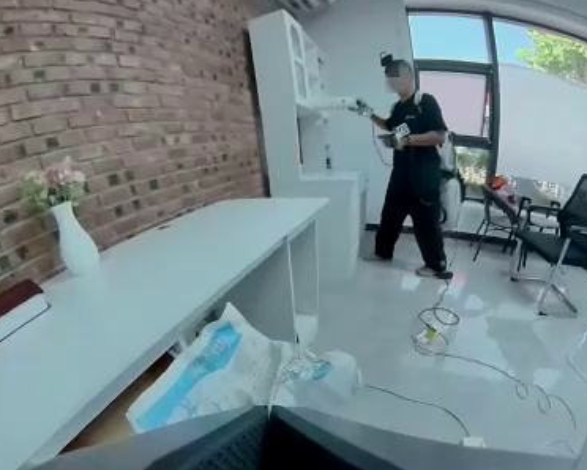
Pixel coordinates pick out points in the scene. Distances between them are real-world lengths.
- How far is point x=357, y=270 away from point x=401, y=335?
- around 2.9 feet
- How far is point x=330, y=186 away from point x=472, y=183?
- around 8.3 feet
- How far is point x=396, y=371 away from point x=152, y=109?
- around 5.9 feet
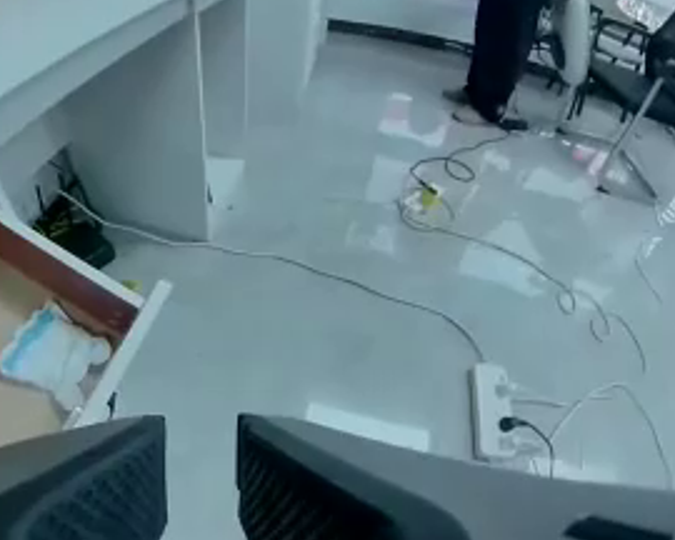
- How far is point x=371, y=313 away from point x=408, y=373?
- around 0.7 feet
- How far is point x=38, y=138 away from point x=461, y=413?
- around 4.7 feet
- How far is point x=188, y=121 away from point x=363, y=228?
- around 2.4 feet
